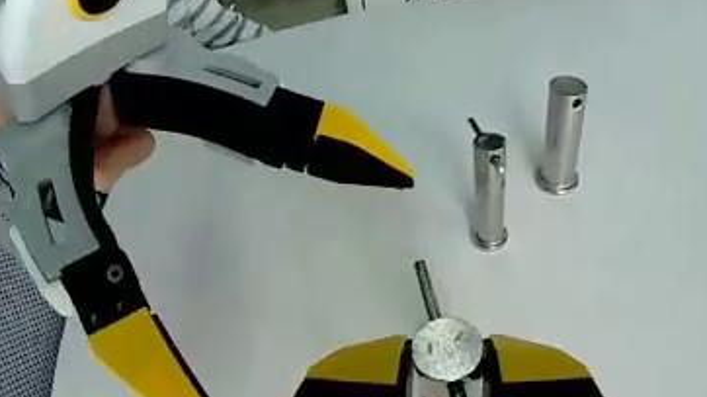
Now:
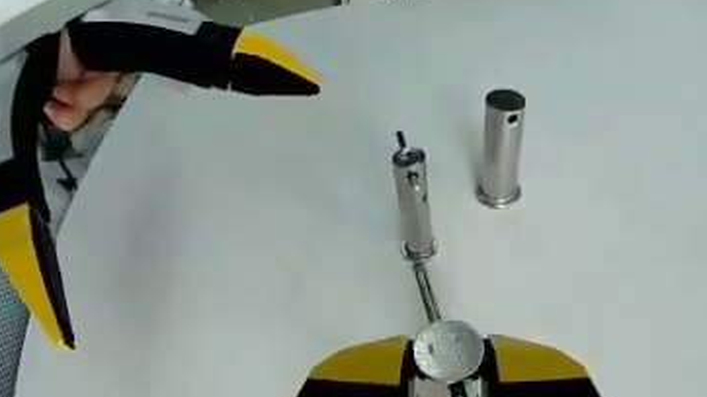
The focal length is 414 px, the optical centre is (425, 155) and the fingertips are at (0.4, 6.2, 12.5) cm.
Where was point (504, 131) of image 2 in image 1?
[567, 116]
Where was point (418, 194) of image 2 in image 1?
[500, 178]
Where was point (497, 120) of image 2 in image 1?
[561, 105]
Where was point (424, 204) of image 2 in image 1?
[501, 189]
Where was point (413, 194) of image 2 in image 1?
[493, 178]
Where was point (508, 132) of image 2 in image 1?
[571, 117]
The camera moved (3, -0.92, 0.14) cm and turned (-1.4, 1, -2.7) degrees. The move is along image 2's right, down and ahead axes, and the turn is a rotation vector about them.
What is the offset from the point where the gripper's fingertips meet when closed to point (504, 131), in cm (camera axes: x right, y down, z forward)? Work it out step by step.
Same point in image 1: (567, 116)
Lens distortion: too large to triangulate
Estimated depth ≈ 19.6 cm
Right of the camera = (x - centre x) × depth / focal length = (504 - 425) × 19.6 / 414 = 3.7 cm
Down from the camera = (y - centre y) × depth / focal length = (131 - 155) × 19.6 / 414 = -1.1 cm
From the fingertips = (right, down, depth) - fingertips = (3.7, -1.1, 19.6) - (0.4, 6.2, 12.5) = (3.3, -7.3, 7.1) cm
Between the fingers? no
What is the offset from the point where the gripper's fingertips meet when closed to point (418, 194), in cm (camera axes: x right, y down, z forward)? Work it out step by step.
Same point in image 1: (500, 178)
Lens distortion: small
Corrected for the turn = (500, 178) rotated by (1.4, -1, 2.7) degrees = (492, 171)
Shift in x = 492 - 418 = 74 px
Pixels from centre = 492 - 425 = 67 px
Depth = (focal length × move right - pixels from centre × move ahead) / shift = (414 × 3 - 67 × 0.14) / 74 = (1242 - 9.38) / 74 = 1232.62 / 74 = 16.7 cm
Right of the camera = (x - centre x) × depth / focal length = (418 - 425) × 16.7 / 414 = -0.3 cm
Down from the camera = (y - centre y) × depth / focal length = (194 - 155) × 16.7 / 414 = 1.6 cm
From the fingertips = (right, down, depth) - fingertips = (-0.3, 1.6, 16.7) - (0.4, 6.2, 12.5) = (-0.7, -4.6, 4.2) cm
Between the fingers? no
